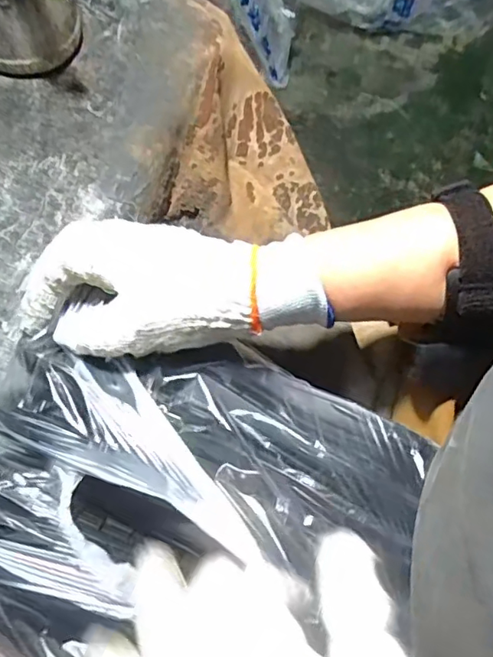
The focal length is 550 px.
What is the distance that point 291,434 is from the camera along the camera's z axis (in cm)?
31.3

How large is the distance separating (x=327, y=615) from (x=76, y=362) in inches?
7.49

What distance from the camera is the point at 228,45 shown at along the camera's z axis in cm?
49.0

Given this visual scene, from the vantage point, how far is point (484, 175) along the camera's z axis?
3.657ft

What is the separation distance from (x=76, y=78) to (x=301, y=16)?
895 millimetres

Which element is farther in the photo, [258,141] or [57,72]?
[258,141]

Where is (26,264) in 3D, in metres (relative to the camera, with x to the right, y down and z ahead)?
(-0.165, -0.048, 0.410)

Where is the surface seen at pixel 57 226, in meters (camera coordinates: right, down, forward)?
(-0.145, -0.078, 0.423)

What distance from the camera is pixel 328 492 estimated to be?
302mm

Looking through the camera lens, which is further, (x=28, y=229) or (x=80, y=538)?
(x=28, y=229)

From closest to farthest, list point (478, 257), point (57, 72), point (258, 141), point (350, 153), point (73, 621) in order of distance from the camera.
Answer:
point (73, 621)
point (478, 257)
point (57, 72)
point (258, 141)
point (350, 153)

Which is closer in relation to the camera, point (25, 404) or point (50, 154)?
point (25, 404)

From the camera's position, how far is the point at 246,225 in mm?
522

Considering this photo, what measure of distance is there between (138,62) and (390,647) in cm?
46.3

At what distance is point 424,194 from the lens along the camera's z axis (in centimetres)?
107.2

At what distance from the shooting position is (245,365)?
0.34 meters

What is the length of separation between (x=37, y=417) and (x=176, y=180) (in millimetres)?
262

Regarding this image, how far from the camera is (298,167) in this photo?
1.842 feet

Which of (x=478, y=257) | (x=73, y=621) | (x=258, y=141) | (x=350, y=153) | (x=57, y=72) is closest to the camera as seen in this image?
(x=73, y=621)

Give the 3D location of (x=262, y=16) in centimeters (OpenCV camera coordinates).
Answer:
(2.8, -59.0, 107.3)

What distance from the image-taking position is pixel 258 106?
1.732ft

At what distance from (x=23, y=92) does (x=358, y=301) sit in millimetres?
341

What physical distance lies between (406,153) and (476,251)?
0.89 metres
